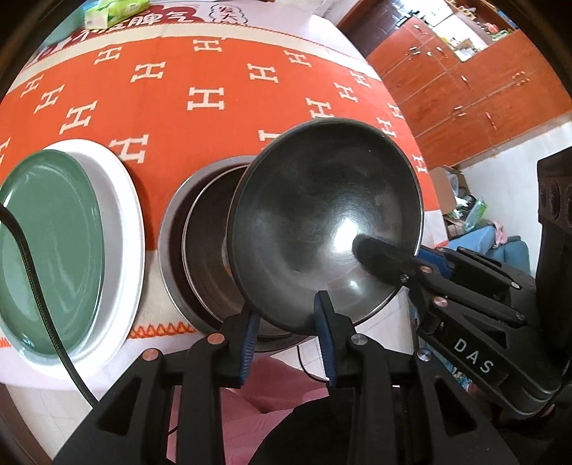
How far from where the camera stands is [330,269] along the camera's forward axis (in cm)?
13.7

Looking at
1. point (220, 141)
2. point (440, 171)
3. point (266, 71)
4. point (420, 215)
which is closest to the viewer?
point (420, 215)

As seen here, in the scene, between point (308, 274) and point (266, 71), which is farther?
point (266, 71)

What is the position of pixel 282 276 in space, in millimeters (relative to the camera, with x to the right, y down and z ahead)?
(-1, 19, 122)

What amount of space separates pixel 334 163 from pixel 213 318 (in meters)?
0.123

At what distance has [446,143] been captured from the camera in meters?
1.201

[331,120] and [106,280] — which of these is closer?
[331,120]

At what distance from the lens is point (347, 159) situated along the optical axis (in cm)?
11.2

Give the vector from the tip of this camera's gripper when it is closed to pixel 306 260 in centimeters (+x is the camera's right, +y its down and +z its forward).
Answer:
(1.3, -2.4, 0.2)

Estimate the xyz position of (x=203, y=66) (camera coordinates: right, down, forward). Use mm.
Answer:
(-115, -251, 223)

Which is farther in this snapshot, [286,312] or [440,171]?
[440,171]

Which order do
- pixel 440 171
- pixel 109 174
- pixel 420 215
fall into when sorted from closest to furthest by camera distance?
pixel 420 215 → pixel 109 174 → pixel 440 171

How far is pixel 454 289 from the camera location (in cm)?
7.9

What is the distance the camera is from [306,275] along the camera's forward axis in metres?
0.132

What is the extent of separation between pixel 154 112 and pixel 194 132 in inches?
2.37

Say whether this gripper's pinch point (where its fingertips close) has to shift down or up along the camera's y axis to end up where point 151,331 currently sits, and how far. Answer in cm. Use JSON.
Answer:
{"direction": "down", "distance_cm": 4.1}

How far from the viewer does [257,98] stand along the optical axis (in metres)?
0.247

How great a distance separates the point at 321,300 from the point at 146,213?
0.165 meters

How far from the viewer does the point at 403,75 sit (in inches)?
50.61

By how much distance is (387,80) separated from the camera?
143.7 cm

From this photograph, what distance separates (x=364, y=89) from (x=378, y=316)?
1.234 m

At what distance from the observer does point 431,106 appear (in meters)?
1.190

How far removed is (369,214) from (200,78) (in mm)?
276

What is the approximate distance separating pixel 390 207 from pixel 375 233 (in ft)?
0.064

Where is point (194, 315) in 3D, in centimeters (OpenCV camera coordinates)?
(-5.8, 4.7, 12.8)

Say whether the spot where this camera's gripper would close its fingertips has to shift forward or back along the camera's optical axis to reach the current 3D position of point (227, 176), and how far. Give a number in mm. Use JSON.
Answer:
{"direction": "forward", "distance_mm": 22}

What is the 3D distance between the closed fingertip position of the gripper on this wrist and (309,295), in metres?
0.016
